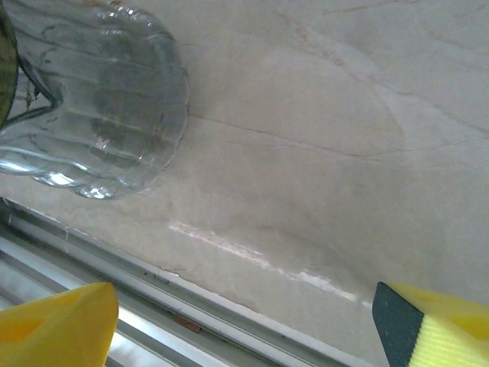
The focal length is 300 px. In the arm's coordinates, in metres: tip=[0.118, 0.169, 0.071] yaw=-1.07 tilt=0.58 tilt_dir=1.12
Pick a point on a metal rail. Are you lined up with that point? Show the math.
Metal rail: pixel (153, 306)
Where the gripper would land: (290, 254)
Error right in the picture ≈ -0.085 m
Error up in the picture ≈ -0.038 m
Picture right, in the arm's axes = (cos(yaw), sin(yaw)) = (cos(-1.07), sin(-1.07)) = (0.480, -0.877)
Picture up, in the arm's axes = (-sin(yaw), cos(yaw)) = (0.877, 0.480)
Move = error right * picture right + error up * picture up = -0.085 * (0.480, -0.877) + (-0.038) * (0.877, 0.480) = (-0.074, 0.056) m
Goal = tip + move = (0.118, 0.169) + (-0.074, 0.056) = (0.044, 0.225) m
Distance to move = sqrt((-0.074)^2 + 0.056^2) = 0.093 m
Lined up (within 0.02 m)? 0.093 >= 0.02, so no
